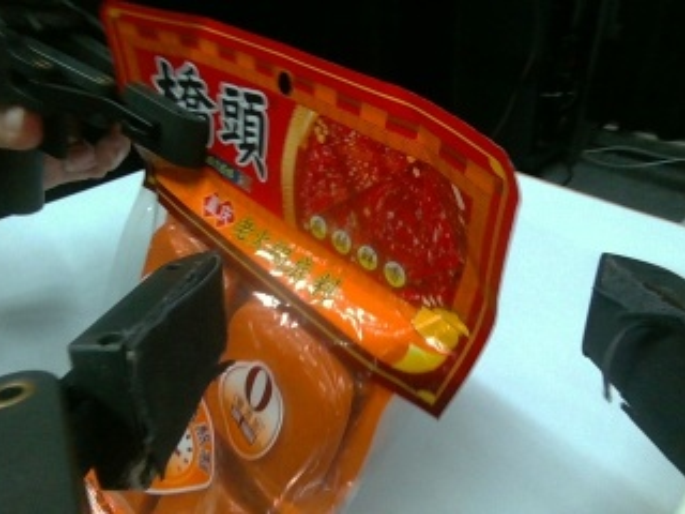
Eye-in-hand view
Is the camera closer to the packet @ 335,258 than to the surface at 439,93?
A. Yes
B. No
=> A.
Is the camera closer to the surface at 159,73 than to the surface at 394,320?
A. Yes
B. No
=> B.
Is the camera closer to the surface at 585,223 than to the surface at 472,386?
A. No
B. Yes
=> A.
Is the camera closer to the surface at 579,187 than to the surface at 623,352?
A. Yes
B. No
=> B.
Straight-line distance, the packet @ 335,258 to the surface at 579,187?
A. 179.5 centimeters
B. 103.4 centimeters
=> A.
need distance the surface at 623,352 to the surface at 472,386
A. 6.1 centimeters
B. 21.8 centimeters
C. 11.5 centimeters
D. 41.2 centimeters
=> B.
